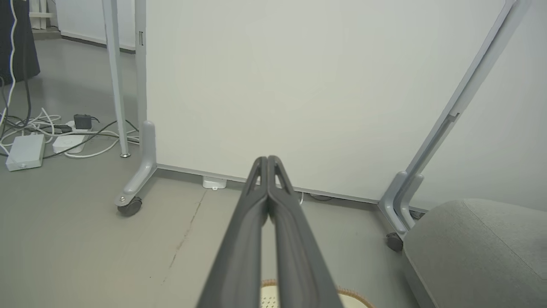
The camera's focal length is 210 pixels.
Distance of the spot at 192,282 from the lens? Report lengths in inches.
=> 20.4 in
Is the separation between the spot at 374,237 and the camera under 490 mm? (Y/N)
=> N
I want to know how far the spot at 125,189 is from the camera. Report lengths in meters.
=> 0.629 m
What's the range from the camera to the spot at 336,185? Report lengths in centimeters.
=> 83.4 cm
